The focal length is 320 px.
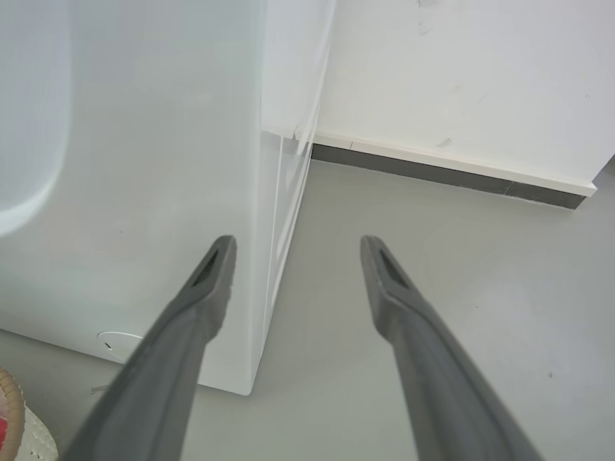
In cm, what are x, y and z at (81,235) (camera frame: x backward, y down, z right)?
(-20.2, 0.4, -15.0)

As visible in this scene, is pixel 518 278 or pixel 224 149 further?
pixel 518 278

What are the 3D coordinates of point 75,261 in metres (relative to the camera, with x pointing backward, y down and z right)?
(-0.226, 0.023, -0.174)

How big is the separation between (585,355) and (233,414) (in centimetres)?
56.2

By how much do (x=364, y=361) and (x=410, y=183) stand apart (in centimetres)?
49.4

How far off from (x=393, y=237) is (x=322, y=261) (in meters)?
0.171

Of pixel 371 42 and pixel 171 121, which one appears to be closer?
pixel 171 121

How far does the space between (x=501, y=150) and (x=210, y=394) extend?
30.41 inches

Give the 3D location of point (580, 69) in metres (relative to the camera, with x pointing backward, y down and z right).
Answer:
(-0.601, -0.308, 0.523)

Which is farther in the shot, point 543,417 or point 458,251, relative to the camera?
point 458,251

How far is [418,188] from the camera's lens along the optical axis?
2.615 feet

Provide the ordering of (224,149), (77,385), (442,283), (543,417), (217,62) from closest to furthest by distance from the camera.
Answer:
(217,62), (224,149), (77,385), (543,417), (442,283)

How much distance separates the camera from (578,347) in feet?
1.734

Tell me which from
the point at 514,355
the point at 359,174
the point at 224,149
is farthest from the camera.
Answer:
the point at 359,174

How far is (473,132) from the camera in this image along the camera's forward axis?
722 millimetres

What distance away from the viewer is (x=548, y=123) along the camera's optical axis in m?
0.682

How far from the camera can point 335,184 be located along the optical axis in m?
0.767

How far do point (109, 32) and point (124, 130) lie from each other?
0.136ft

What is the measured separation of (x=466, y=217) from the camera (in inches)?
29.05

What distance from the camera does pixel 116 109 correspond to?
13.2cm

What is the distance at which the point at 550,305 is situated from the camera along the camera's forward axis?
1.925ft

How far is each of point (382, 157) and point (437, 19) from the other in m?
0.306

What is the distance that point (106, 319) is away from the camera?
0.292 m
